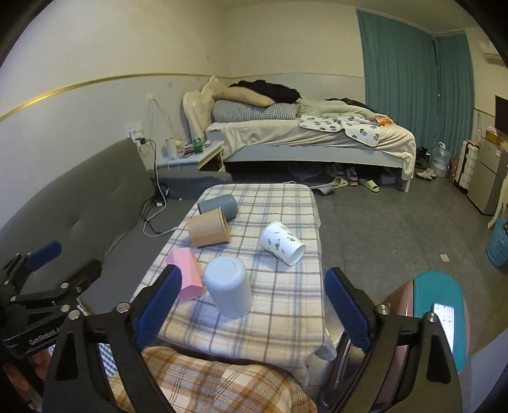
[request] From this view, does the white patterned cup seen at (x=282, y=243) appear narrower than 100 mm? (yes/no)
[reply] yes
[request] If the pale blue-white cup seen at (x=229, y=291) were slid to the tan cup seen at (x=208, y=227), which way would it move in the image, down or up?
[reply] up
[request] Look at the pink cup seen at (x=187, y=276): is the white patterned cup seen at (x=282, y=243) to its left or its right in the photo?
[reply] right
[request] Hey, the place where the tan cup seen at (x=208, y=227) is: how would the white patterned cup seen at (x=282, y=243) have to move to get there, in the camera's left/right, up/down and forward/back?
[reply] left by 162 mm; up by 27 mm; forward by 53 mm
